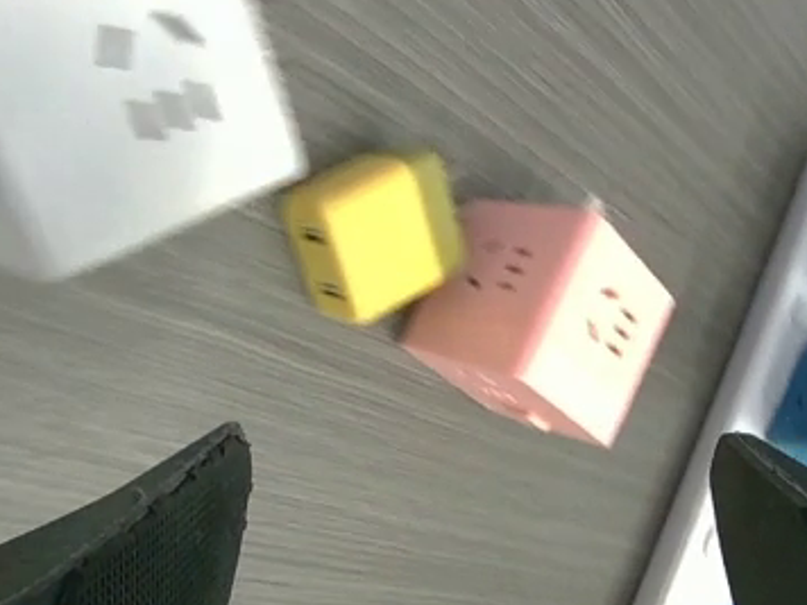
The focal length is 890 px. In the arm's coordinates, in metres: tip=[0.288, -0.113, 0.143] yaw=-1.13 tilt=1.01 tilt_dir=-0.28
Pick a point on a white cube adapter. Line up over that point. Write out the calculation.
White cube adapter: at (66, 84)
Going straight down, the gripper lands at: (141, 341)
Error right in the picture: about -0.037 m
Error up in the picture: about 0.060 m
Picture right, in the arm's axes = (cos(yaw), sin(yaw)) = (cos(-1.13), sin(-1.13)) = (0.427, -0.904)
Picture up, in the arm's axes = (-sin(yaw), cos(yaw)) = (0.904, 0.427)
Move = error right * picture right + error up * picture up = -0.037 * (0.427, -0.904) + 0.060 * (0.904, 0.427) = (0.038, 0.059) m
New position = tip + move = (0.288, -0.113) + (0.038, 0.059) = (0.326, -0.054) m
Length of the move = sqrt(0.038^2 + 0.059^2) = 0.070 m
Lined up before the move (within 0.02 m)? 0.070 >= 0.02, so no
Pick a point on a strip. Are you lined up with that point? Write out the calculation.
Strip: at (740, 390)
Going straight down, the gripper lands at: (141, 341)
Error right in the picture: about 0.288 m
Error up in the picture: about -0.063 m
Picture right, in the arm's axes = (cos(yaw), sin(yaw)) = (cos(-1.13), sin(-1.13)) = (0.427, -0.904)
Picture up, in the arm's axes = (-sin(yaw), cos(yaw)) = (0.904, 0.427)
Move = error right * picture right + error up * picture up = 0.288 * (0.427, -0.904) + (-0.063) * (0.904, 0.427) = (0.066, -0.287) m
New position = tip + move = (0.288, -0.113) + (0.066, -0.287) = (0.354, -0.400) m
Length of the move = sqrt(0.066^2 + (-0.287)^2) = 0.294 m
Lined up (within 0.02 m)? 0.294 >= 0.02, so no
